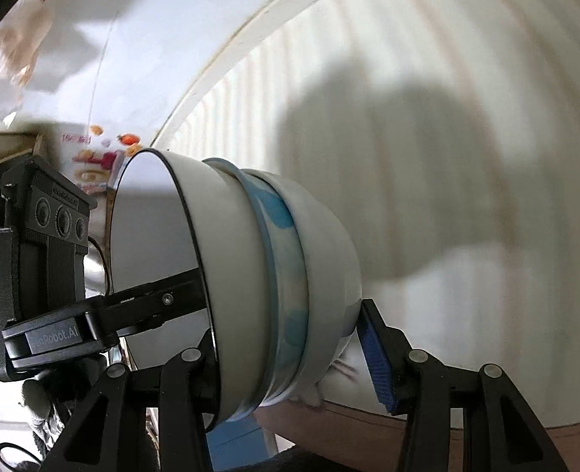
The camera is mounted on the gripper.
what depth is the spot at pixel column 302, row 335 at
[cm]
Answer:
8.5cm
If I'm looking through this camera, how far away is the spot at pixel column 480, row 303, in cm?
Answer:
12.2cm
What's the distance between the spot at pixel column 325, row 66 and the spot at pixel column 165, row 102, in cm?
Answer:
34.7cm
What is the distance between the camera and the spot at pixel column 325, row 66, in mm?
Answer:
220mm
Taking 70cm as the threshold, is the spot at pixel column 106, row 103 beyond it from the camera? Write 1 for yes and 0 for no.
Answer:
0
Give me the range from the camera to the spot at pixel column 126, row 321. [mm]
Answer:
98mm
